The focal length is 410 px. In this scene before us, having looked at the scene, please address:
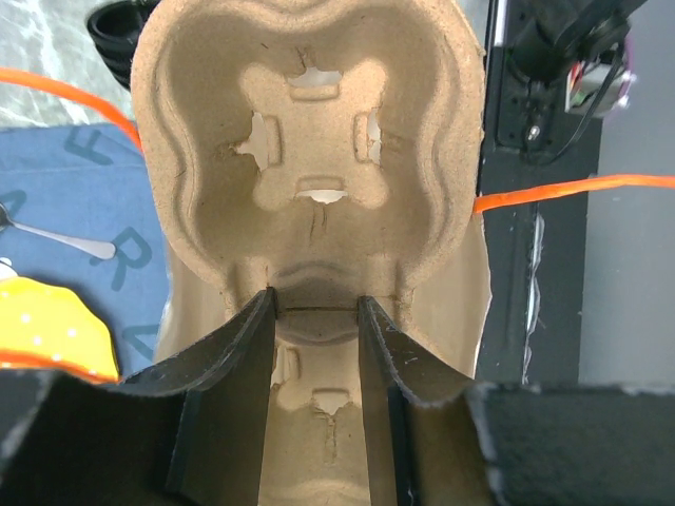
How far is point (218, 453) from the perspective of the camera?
7.1 cm

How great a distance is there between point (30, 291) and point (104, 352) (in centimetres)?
9.6

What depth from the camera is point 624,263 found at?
1.387 ft

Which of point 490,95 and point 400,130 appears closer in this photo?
point 400,130

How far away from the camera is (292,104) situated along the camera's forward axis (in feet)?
0.51

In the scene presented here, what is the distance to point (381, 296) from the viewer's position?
0.15 metres

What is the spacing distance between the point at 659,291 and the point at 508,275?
0.513 feet

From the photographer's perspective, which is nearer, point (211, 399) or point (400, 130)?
point (211, 399)

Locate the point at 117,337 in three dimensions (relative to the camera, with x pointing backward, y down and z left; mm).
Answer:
(-407, 82, 217)

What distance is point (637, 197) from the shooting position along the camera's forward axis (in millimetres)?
433

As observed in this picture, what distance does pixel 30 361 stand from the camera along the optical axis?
396mm

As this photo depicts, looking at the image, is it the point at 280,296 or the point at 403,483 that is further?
the point at 280,296

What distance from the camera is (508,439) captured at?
0.101ft

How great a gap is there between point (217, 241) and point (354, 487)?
0.401 ft

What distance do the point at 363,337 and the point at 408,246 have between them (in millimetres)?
43

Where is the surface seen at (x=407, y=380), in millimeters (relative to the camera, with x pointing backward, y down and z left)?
(-76, 23, -13)

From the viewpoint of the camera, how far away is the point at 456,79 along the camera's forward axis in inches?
4.69

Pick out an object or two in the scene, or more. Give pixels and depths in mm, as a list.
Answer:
- carrier [307,127]: 159 mm
- spoon [63,240]: 420 mm
